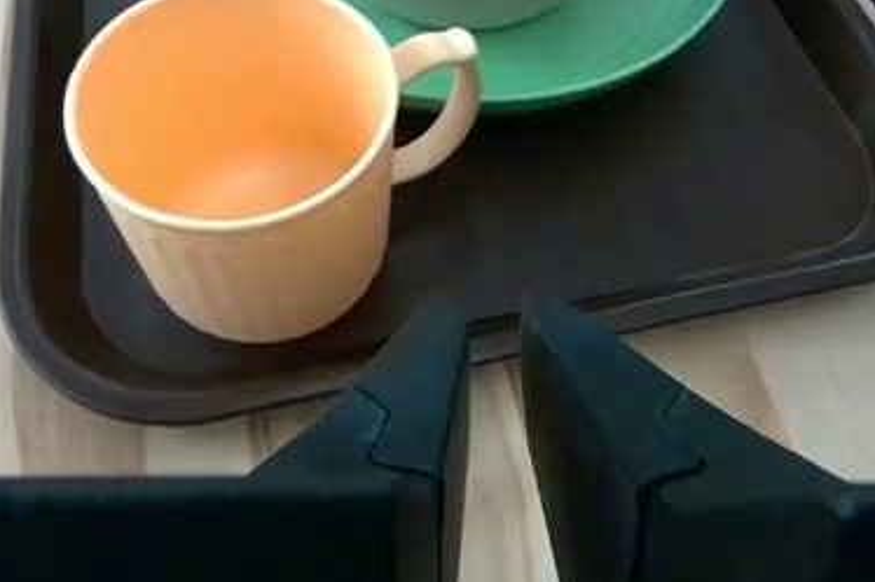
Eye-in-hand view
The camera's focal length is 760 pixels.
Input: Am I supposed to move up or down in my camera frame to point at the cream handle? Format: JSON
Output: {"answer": "up"}
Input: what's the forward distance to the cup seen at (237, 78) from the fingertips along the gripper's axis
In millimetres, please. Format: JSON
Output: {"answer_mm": 141}
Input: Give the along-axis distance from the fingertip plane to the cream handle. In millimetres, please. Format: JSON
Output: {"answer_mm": 129}
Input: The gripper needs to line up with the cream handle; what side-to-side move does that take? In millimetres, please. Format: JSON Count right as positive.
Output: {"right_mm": -9}
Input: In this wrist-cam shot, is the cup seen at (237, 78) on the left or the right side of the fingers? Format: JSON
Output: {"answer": "left"}
